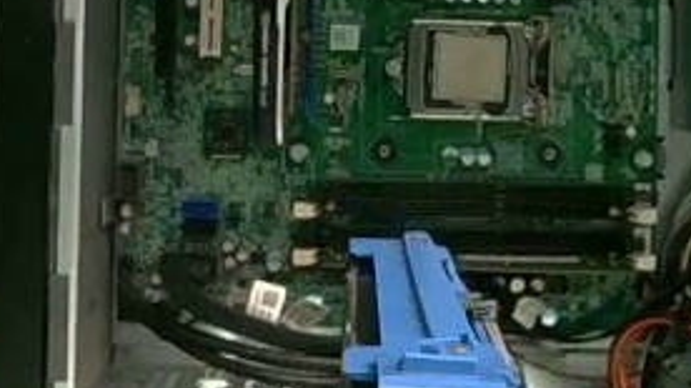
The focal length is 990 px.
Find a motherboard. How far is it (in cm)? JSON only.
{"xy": [391, 28], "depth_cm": 44.8}
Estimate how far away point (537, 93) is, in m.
0.445
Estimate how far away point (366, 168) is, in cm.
44.6
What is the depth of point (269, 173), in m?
0.444
